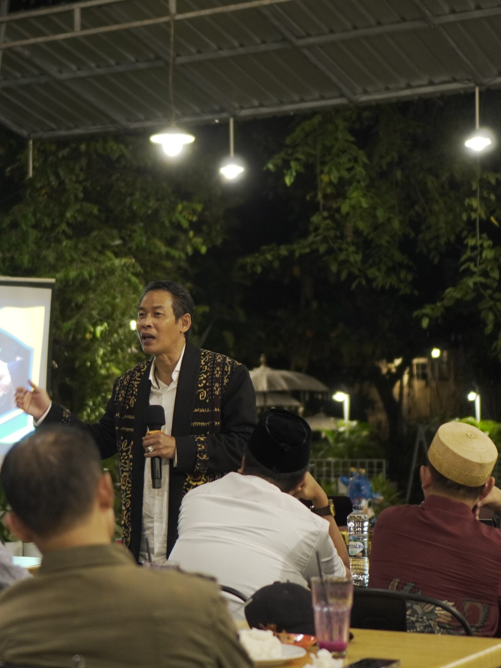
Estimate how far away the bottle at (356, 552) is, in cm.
422.0
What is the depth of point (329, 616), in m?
2.72
